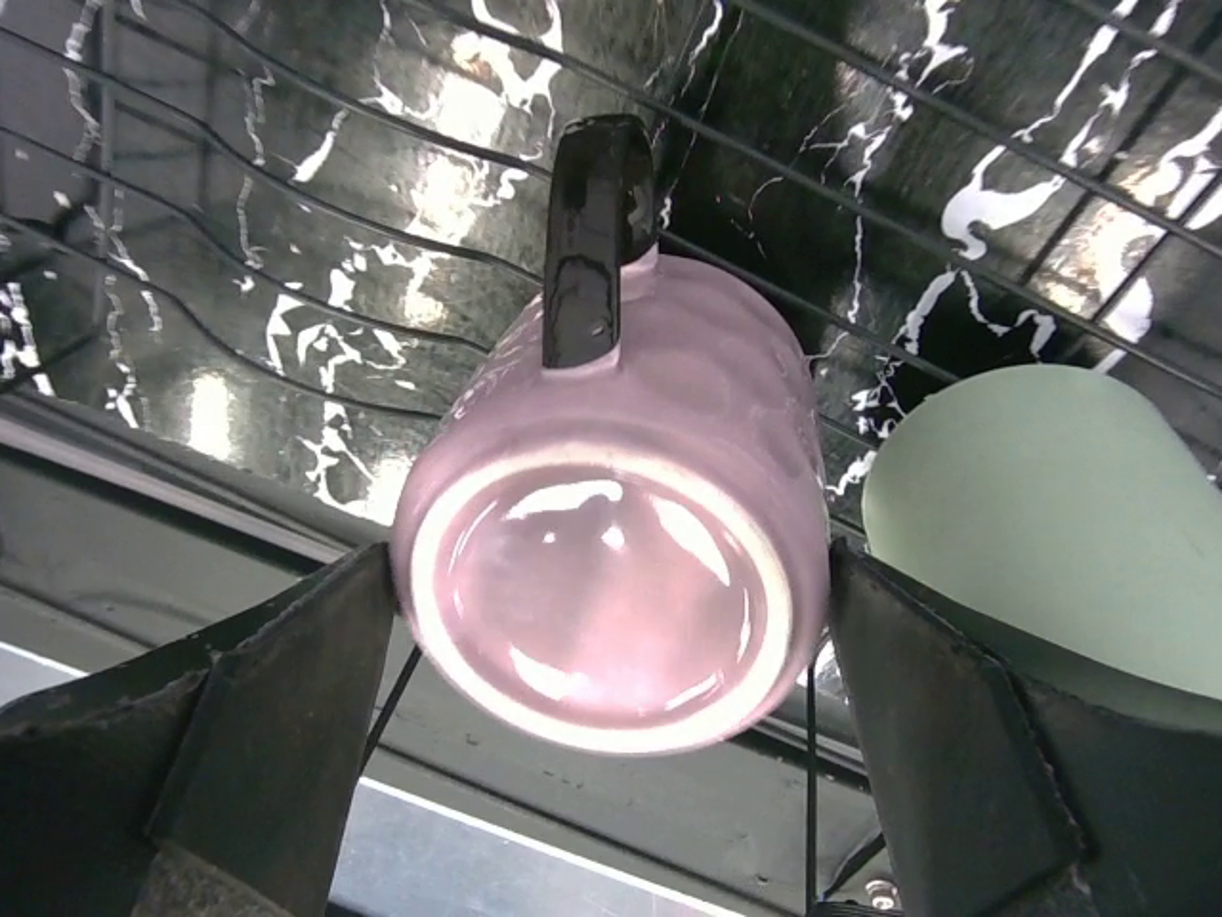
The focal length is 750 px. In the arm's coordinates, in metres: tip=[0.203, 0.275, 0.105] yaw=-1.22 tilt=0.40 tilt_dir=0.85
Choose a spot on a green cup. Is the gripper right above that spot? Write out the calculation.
Green cup: pixel (1051, 535)
Spot straight below the gripper: (609, 564)
Error right in the image ~ 0.084 m
Error up in the image ~ 0.008 m
Image right, in the arm's axes = (cos(yaw), sin(yaw)) = (cos(-1.22), sin(-1.22)) = (0.344, -0.939)
Image up, in the arm's axes = (-sin(yaw), cos(yaw)) = (0.939, 0.344)
Move = error right * image right + error up * image up = 0.084 * (0.344, -0.939) + 0.008 * (0.939, 0.344) = (0.036, -0.076) m
New position = tip + move = (0.203, 0.275) + (0.036, -0.076) = (0.239, 0.199) m
Distance to move = sqrt(0.036**2 + (-0.076)**2) = 0.084 m
Lined up (within 0.02 m)? 0.084 >= 0.02, so no
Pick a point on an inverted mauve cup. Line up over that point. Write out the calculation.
Inverted mauve cup: pixel (611, 516)
Spot straight below the gripper: (609, 564)
Error right in the image ~ 0.004 m
Error up in the image ~ 0.021 m
Image right, in the arm's axes = (cos(yaw), sin(yaw)) = (cos(-1.22), sin(-1.22)) = (0.344, -0.939)
Image up, in the arm's axes = (-sin(yaw), cos(yaw)) = (0.939, 0.344)
Move = error right * image right + error up * image up = 0.004 * (0.344, -0.939) + 0.021 * (0.939, 0.344) = (0.021, 0.003) m
New position = tip + move = (0.203, 0.275) + (0.021, 0.003) = (0.224, 0.278) m
Distance to move = sqrt(0.021**2 + 0.003**2) = 0.021 m
Already lined up (within 0.02 m)? 0.021 >= 0.02, so no
